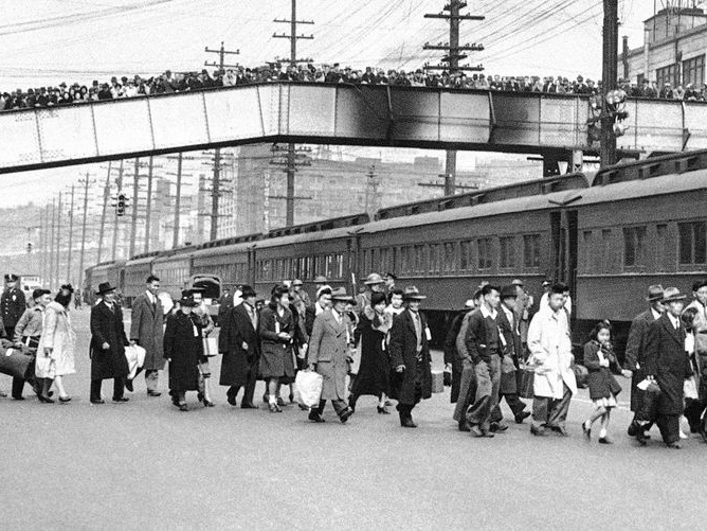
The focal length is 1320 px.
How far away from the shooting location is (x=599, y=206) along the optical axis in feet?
84.1

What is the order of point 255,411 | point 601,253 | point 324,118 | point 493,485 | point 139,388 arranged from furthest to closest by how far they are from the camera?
1. point 324,118
2. point 601,253
3. point 139,388
4. point 255,411
5. point 493,485

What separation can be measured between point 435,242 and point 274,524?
25.0 meters

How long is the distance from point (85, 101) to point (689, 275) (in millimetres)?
26018

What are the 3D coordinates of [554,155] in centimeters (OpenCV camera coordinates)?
(692, -380, 4546)

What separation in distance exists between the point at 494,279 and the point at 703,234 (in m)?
7.91

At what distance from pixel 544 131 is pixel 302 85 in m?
8.08

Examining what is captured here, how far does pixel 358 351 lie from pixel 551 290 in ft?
55.8

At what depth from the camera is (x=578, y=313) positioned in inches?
1026

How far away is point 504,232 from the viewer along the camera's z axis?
29404mm

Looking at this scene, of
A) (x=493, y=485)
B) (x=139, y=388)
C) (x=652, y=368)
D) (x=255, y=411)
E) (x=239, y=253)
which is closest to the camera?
(x=493, y=485)

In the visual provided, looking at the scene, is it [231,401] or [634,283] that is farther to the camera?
[634,283]

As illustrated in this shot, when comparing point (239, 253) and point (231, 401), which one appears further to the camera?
point (239, 253)

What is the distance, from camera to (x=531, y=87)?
143 ft

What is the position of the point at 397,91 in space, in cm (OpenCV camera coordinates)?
(143, -564, 4283)

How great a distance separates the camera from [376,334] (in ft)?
52.5

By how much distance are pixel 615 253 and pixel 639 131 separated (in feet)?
64.6

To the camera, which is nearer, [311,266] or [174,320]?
[174,320]

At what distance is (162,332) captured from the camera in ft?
64.8

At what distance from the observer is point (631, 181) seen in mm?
25071

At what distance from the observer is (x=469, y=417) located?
1410 cm

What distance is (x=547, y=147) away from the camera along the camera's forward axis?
4362 centimetres

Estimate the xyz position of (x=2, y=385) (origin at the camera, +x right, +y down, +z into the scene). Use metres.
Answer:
(-5.74, 1.96, 21.64)
